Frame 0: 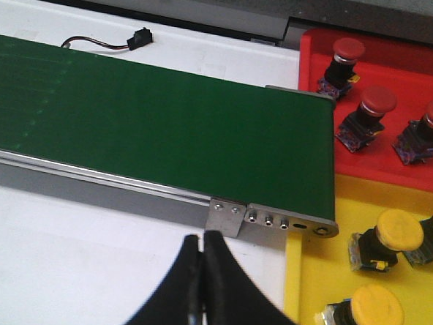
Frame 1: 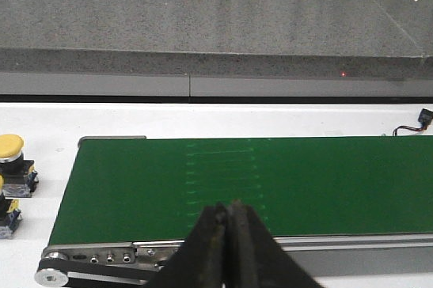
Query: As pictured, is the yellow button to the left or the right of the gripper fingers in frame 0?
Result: Right.
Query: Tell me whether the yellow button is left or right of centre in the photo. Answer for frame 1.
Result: Left.
